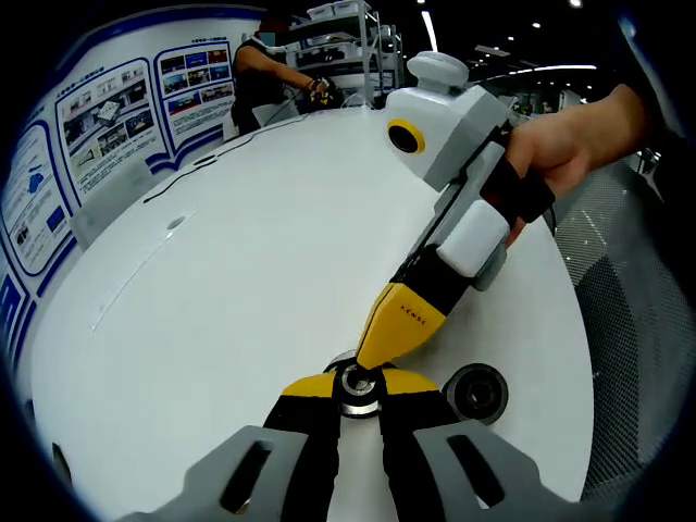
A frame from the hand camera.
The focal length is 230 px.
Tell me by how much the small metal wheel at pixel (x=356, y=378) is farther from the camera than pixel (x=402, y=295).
2.9 centimeters
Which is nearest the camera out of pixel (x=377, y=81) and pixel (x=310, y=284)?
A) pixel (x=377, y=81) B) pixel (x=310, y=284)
B)
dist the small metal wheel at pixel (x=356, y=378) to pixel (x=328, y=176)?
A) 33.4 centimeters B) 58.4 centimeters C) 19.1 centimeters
A)
